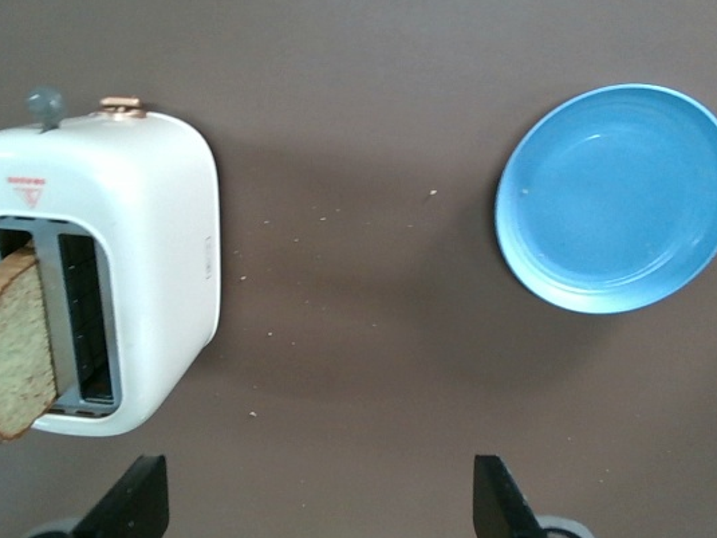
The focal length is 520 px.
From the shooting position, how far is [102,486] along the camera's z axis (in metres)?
0.617

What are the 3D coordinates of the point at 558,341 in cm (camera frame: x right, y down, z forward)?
(19.7, 7.1, 51.1)

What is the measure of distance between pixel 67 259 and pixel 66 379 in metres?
0.090

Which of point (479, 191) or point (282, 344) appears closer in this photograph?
point (479, 191)

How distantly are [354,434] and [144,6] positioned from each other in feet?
1.498

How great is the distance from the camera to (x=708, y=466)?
0.552 meters

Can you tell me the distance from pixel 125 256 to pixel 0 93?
26.2cm

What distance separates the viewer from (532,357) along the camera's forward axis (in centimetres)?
52.0

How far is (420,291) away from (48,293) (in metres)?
0.310

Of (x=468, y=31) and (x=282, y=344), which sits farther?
(x=282, y=344)

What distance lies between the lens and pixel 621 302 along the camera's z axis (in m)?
0.470

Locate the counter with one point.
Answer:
[351,22]

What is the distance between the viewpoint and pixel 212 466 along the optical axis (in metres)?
0.595

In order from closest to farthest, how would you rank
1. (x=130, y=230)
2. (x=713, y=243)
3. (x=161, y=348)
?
(x=130, y=230), (x=161, y=348), (x=713, y=243)

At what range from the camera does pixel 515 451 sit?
560mm

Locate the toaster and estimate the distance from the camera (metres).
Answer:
(90, 270), 0.361 metres

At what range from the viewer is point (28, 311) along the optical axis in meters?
0.336

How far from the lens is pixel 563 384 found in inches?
20.78

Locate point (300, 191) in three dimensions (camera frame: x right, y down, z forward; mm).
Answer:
(-53, -71, 475)
